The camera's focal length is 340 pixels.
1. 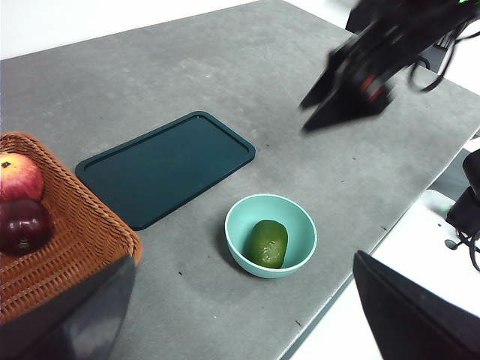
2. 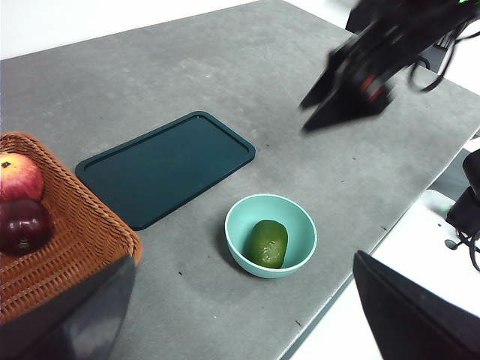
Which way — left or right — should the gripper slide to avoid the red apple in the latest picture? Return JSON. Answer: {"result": "right"}
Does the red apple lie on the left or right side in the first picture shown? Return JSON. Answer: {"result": "left"}
